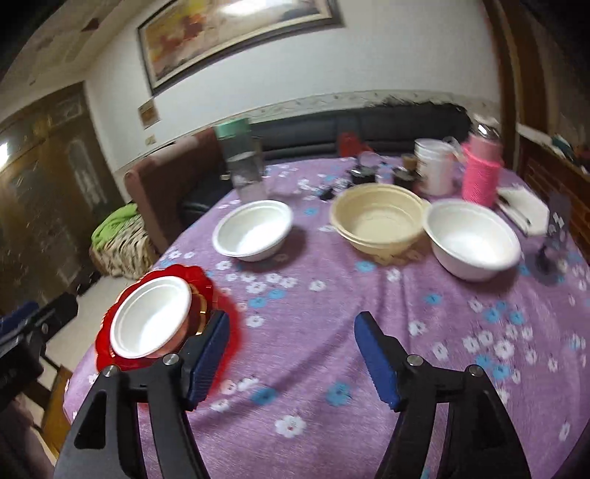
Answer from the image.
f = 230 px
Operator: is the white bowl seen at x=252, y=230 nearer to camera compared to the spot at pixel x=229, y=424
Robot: No
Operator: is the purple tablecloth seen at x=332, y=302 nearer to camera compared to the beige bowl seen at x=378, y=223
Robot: Yes
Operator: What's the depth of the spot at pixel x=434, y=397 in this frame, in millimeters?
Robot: I'd say 51 millimeters.
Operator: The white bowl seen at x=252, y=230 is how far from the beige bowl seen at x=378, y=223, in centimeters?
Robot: Approximately 22 centimeters.
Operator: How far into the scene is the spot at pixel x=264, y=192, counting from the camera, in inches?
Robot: Its depth is about 19 inches.
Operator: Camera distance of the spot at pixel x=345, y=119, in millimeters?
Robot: About 1271 millimeters.
